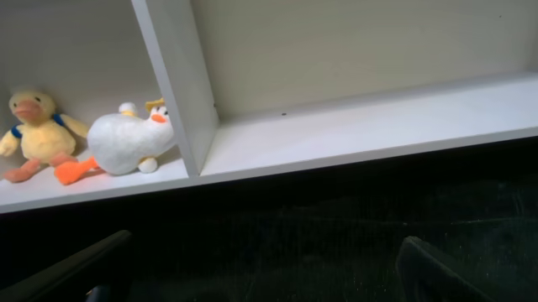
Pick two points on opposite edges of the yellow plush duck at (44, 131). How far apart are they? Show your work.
True size: about 11.5 cm
Opposite edges: (35, 173), (52, 99)
Apparent size = sqrt((52 - 35)^2 + (173 - 99)^2) = 76 px
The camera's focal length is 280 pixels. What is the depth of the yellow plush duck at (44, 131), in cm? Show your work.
Distance from the camera = focal length * true size / apparent size = 280 * 11.5 / 76 = 42.4 cm
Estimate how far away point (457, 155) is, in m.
0.408
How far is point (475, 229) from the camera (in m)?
0.295
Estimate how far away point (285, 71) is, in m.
0.451
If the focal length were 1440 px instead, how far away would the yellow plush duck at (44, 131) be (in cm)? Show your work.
Distance from the camera = focal length * true size / apparent size = 1440 * 11.5 / 76 = 217.9 cm
